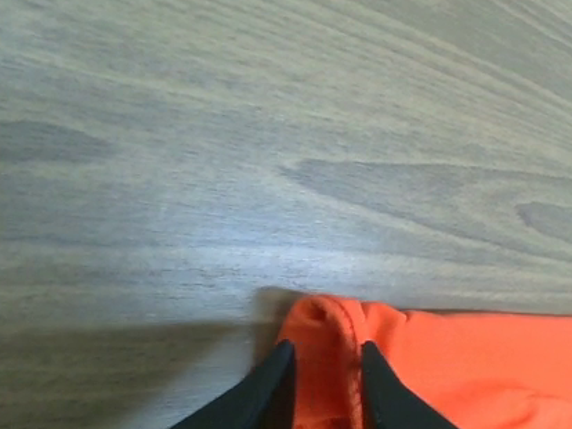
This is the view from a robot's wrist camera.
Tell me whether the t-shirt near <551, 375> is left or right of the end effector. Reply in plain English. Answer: Right, judging by the image.
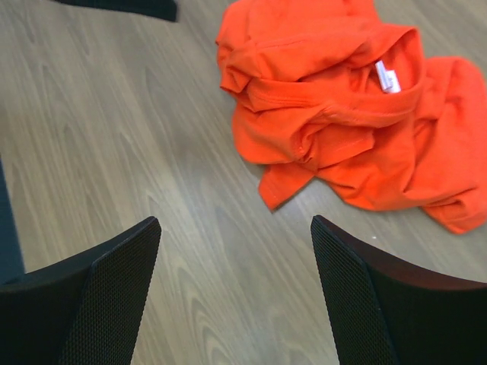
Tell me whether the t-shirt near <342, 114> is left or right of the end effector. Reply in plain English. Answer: Right, judging by the image.
